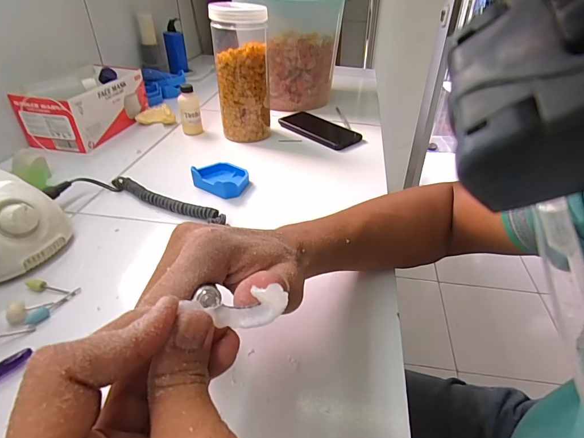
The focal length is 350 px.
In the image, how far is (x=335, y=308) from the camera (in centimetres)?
34.8

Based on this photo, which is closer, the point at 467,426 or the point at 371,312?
the point at 371,312

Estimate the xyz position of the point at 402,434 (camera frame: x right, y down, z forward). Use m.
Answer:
(0.086, 0.165, 0.264)

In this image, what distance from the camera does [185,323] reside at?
0.155 m

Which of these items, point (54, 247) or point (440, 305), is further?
point (440, 305)

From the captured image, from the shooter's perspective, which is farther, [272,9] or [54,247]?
[272,9]

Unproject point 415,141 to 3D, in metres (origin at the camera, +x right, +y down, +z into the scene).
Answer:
(0.599, -0.369, 1.648)

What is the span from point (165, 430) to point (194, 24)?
1275mm

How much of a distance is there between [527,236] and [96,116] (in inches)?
25.47

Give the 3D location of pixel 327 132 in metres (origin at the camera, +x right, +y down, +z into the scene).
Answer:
(0.074, -0.175, 0.711)

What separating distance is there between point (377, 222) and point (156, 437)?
0.251 m

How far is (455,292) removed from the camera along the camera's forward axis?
128.9 centimetres

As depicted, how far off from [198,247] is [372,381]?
193mm

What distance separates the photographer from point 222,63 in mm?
581

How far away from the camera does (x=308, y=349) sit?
311mm

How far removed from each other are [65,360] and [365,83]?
1.110m

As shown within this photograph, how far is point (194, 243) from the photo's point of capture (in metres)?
0.214

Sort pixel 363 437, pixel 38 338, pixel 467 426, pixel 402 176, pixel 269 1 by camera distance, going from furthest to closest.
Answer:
pixel 402 176, pixel 269 1, pixel 467 426, pixel 38 338, pixel 363 437

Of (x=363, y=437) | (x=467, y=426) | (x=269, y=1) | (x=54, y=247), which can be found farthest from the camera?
(x=269, y=1)

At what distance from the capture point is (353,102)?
902mm

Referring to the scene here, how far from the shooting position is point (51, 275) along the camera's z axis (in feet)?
1.230

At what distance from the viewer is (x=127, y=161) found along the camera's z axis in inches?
23.15

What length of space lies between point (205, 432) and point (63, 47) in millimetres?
870
